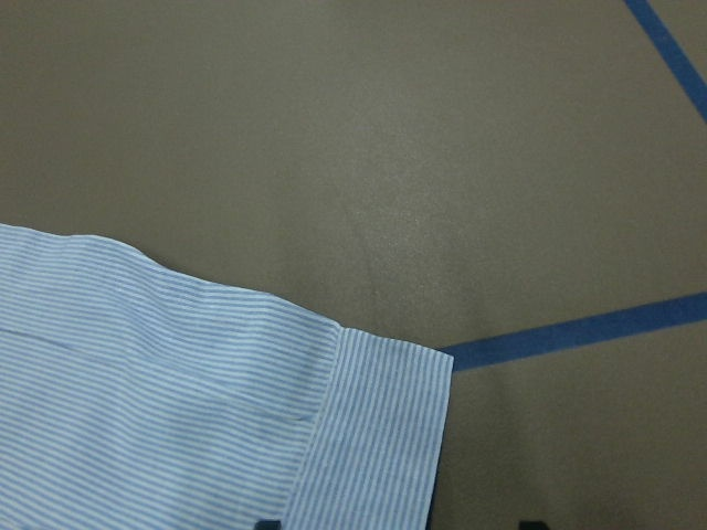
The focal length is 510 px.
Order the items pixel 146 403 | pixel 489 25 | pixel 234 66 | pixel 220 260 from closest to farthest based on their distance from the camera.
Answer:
pixel 146 403 → pixel 220 260 → pixel 489 25 → pixel 234 66

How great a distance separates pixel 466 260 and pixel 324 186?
2.96 inches

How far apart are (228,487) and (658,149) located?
0.710ft

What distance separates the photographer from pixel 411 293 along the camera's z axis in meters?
0.204

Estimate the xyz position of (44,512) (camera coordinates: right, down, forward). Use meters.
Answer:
(-0.113, 0.091, 0.186)

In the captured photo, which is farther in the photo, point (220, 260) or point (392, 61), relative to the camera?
point (392, 61)

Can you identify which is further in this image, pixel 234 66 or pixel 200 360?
pixel 234 66

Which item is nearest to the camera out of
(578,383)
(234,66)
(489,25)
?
(578,383)

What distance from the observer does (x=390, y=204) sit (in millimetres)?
226

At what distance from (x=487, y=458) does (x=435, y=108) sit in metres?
0.159

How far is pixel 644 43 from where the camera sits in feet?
0.795

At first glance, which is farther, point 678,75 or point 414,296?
point 678,75

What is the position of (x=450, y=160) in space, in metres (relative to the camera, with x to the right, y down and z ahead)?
(0.043, -0.046, 0.231)

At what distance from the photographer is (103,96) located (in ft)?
0.968

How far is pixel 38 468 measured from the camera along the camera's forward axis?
0.196 meters

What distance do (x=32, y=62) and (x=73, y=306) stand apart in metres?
0.192

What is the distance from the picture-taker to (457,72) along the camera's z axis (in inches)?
10.04

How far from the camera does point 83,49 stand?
12.62 inches

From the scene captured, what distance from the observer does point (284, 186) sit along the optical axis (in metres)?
0.241

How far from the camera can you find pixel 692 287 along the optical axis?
18.6 cm

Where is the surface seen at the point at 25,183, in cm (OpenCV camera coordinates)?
(-17.6, -4.3, 27.3)

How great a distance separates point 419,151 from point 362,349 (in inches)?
3.86

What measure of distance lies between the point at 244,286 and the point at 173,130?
107 mm
